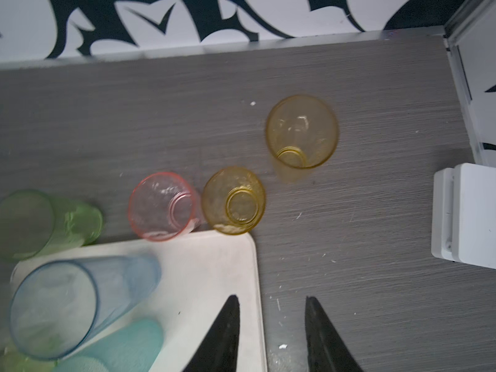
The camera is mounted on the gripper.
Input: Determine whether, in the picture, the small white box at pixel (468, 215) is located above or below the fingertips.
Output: above
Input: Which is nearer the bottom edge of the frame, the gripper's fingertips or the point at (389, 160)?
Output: the gripper's fingertips
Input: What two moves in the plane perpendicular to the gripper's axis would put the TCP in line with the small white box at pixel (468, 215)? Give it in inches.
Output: right: 11.2; down: 3.4
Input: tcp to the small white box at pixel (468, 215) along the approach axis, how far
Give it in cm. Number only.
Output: 20.1
